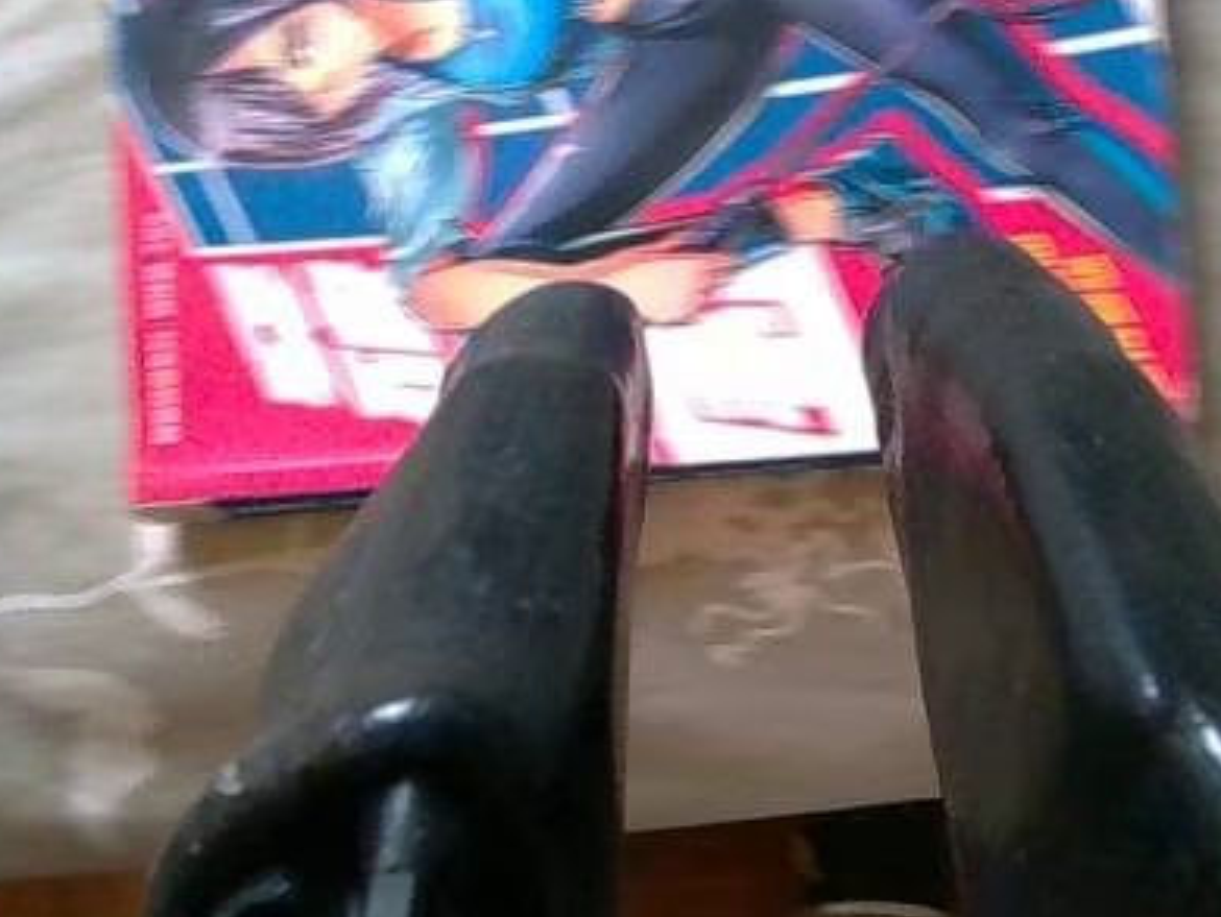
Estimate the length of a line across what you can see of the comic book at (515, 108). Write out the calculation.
Actual size ~ 18.8 cm
Opposite edges: (118, 138), (1167, 59)
Size in the image = sqrt((1167 - 118)**2 + (138 - 59)**2) = 1052 px
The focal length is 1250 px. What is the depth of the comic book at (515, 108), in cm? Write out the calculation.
Depth = focal length * actual size / size in the image = 1250 * 18.8 / 1052 = 22.3 cm
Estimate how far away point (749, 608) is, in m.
0.22
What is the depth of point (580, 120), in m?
0.22
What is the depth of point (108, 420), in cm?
23.1
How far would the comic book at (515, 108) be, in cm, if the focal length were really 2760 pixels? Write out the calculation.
Depth = focal length * actual size / size in the image = 2760 * 18.8 / 1052 = 49.3 cm
